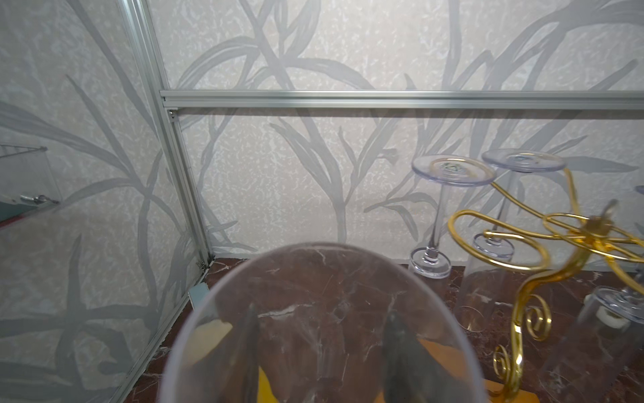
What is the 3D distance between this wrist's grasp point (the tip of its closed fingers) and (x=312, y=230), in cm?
52.9

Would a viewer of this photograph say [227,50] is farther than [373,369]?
Yes

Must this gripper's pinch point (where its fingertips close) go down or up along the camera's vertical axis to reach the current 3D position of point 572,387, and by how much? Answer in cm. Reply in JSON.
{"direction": "down", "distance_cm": 23.2}

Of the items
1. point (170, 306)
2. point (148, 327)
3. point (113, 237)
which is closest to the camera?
point (113, 237)

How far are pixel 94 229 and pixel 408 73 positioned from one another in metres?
0.623

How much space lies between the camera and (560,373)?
0.381 metres

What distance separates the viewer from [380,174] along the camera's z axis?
1.797 ft

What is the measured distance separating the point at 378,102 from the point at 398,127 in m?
0.088

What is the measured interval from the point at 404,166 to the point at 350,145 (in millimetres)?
138

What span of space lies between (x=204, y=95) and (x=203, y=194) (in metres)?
0.240

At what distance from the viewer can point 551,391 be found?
1.178 ft

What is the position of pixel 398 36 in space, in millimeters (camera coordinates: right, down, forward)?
(147, -293, 428)

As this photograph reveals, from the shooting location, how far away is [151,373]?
381mm

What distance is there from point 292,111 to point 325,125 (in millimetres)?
79

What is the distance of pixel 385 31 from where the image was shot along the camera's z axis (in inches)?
16.77

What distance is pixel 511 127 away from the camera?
0.489 meters

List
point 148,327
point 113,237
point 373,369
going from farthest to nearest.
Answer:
point 148,327, point 113,237, point 373,369

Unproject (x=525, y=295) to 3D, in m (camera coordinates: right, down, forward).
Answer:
(0.210, 0.091, 0.231)

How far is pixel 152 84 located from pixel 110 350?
0.469 meters

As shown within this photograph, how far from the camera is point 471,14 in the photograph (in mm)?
409

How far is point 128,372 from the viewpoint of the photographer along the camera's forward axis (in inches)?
16.86

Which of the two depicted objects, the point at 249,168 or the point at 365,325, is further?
the point at 249,168

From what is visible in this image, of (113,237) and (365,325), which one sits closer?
(365,325)

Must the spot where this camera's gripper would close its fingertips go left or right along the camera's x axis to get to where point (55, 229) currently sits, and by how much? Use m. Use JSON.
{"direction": "left", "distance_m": 0.376}

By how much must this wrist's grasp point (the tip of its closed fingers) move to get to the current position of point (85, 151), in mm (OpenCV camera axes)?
(-370, -122, 257)

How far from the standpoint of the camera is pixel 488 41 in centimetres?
42.6

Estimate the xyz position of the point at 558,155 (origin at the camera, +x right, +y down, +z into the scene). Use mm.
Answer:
(537, -96, 508)
